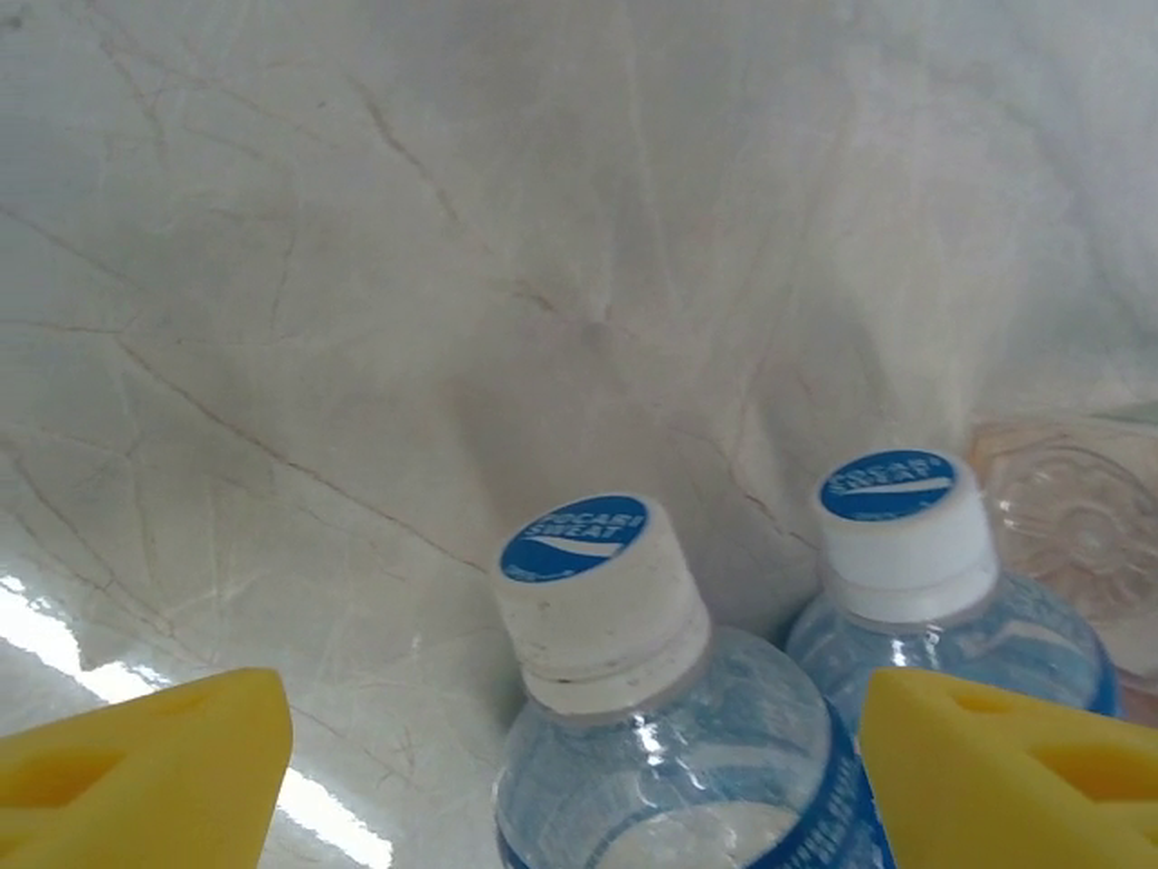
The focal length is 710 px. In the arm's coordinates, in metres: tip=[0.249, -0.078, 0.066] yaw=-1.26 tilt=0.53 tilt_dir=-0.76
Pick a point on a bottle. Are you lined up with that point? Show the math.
Bottle: at (673, 743)
Where the gripper would land: (542, 670)
Gap right in the picture ≈ 0.018 m
Gap up in the picture ≈ -0.013 m
Picture right, in the arm's axes = (cos(yaw), sin(yaw)) = (cos(-1.26), sin(-1.26)) = (0.306, -0.952)
Picture up, in the arm's axes = (-sin(yaw), cos(yaw)) = (0.952, 0.306)
Move = gap right × picture right + gap up × picture up = 0.018 × (0.306, -0.952) + (-0.013) × (0.952, 0.306) = (-0.007, -0.021) m
New position = tip + move = (0.249, -0.078) + (-0.007, -0.021) = (0.242, -0.099) m
Length of the move = √((-0.007)² + (-0.021)²) = 0.022 m
Lined up (within 0.02 m)? 0.022 ≥ 0.02, so no
